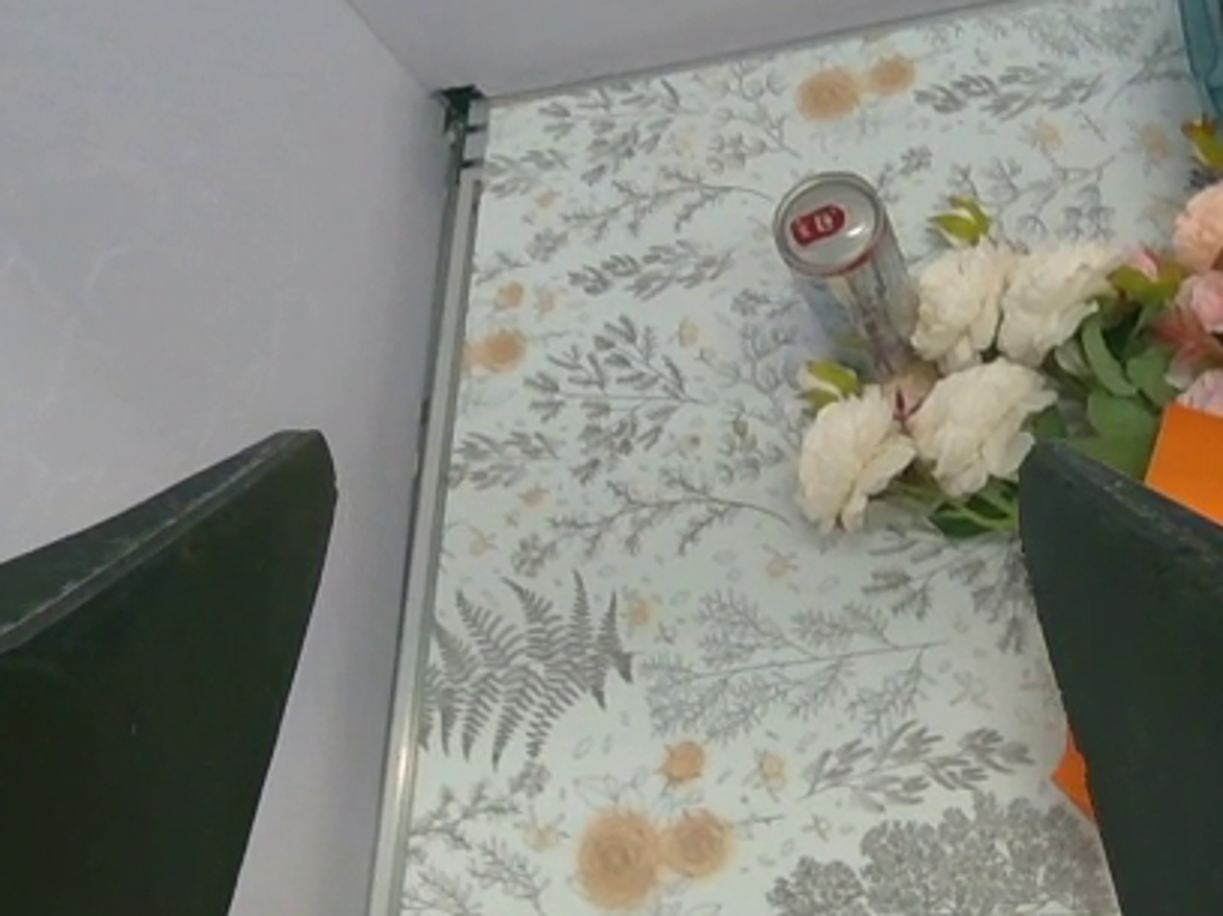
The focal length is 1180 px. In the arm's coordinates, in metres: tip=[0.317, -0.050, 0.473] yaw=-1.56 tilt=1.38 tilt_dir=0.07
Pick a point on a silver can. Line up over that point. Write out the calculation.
Silver can: pixel (836, 238)
Going straight down, the gripper lands at: (964, 821)
Offset right in the image ≈ -0.021 m
Offset up in the image ≈ 0.232 m
Image right, in the arm's axes = (cos(yaw), sin(yaw)) = (cos(-1.56), sin(-1.56)) = (0.011, -1.000)
Image up, in the arm's axes = (-sin(yaw), cos(yaw)) = (1.000, 0.011)
Move = offset right · image right + offset up · image up = -0.021 · (0.011, -1.000) + 0.232 · (1.000, 0.011) = (0.232, 0.024) m
New position = tip + move = (0.317, -0.050) + (0.232, 0.024) = (0.549, -0.026) m
Length of the move = √(0.232² + 0.024²) = 0.233 m
Lined up already (within 0.02 m)? 0.233 ≥ 0.02, so no
